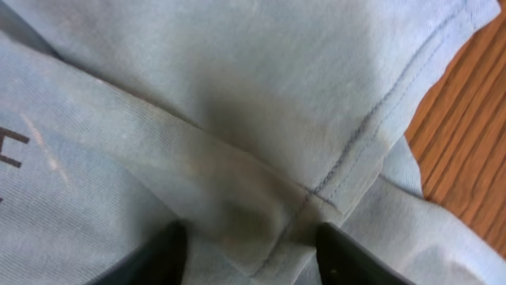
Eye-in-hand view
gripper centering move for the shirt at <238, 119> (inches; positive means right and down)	[-0.2, -1.5]
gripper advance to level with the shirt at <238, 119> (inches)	0.8
